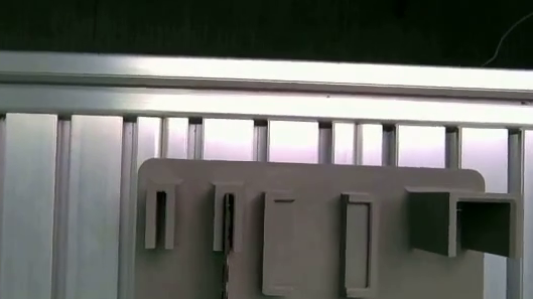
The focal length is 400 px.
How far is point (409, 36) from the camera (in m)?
1.073
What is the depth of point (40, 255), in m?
0.238
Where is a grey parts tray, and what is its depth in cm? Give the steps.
Position in the image: (357, 263)
Edges: (135, 282), (482, 295)
Span in the image = √((482 - 135)² + (295 - 282)²) = 347 px
Physical span ≈ 20.7 cm
Distance = focal length · physical span / span in the image = 400 · 20.7 / 347 = 23.9 cm
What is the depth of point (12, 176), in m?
0.238
